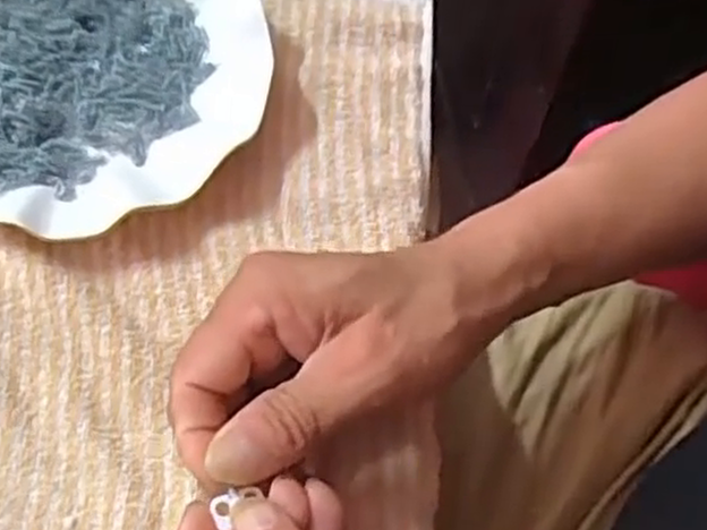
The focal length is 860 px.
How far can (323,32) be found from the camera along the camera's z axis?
451mm

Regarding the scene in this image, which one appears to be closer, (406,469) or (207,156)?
(406,469)

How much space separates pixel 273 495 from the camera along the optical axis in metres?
0.271

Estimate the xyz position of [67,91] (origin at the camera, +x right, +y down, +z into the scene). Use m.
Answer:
(-0.135, -0.081, 0.405)

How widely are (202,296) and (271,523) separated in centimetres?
13.2

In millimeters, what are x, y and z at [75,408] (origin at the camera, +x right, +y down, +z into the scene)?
(-111, 56, 330)

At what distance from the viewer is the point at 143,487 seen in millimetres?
315

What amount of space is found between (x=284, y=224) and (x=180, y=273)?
0.053 meters

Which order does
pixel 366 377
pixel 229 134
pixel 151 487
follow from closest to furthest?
1. pixel 366 377
2. pixel 151 487
3. pixel 229 134

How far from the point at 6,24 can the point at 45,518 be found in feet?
0.790

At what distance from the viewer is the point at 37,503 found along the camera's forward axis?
309mm

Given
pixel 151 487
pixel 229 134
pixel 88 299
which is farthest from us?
pixel 229 134

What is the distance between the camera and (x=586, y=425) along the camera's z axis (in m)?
0.421

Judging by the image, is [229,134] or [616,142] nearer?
[616,142]

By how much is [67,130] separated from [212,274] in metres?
0.099

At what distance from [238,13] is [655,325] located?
249 millimetres

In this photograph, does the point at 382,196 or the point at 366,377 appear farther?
the point at 382,196

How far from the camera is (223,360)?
276mm

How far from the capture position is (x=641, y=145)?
1.171 feet

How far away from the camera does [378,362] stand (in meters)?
0.271

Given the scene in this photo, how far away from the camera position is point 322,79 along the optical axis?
1.427 ft

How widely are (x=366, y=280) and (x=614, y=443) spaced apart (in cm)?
19.8

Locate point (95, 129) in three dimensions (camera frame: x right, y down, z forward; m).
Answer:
(-0.120, -0.063, 0.400)
